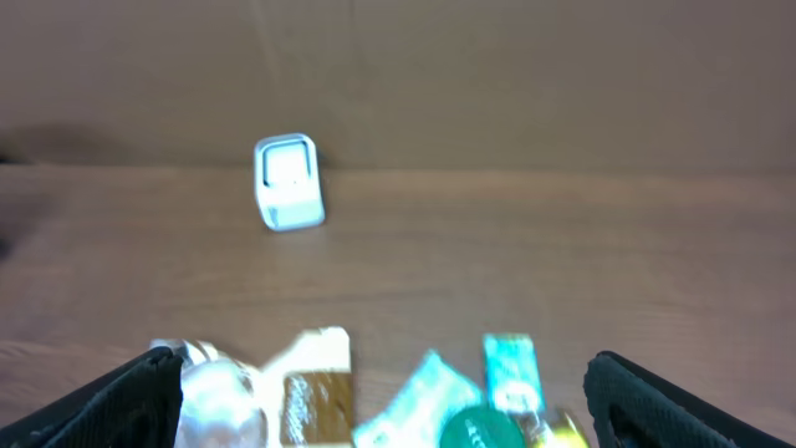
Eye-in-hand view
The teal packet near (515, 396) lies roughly 32.3 cm from the fingertips.
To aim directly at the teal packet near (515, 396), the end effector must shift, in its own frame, down.
